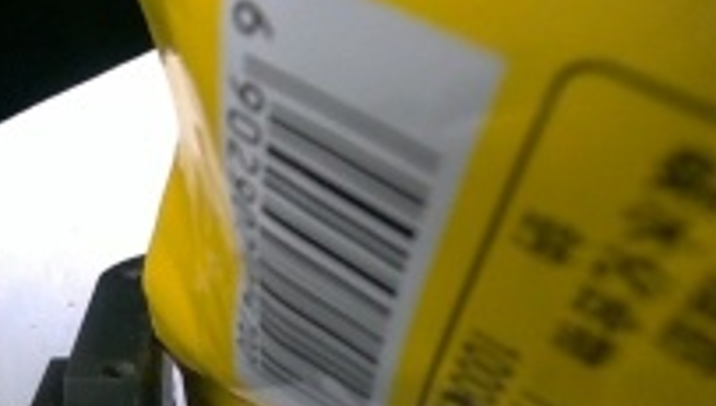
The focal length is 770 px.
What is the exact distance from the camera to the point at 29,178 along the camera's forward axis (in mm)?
319

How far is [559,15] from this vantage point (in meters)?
0.041

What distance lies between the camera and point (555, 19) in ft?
0.135

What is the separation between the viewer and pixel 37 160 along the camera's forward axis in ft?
1.070
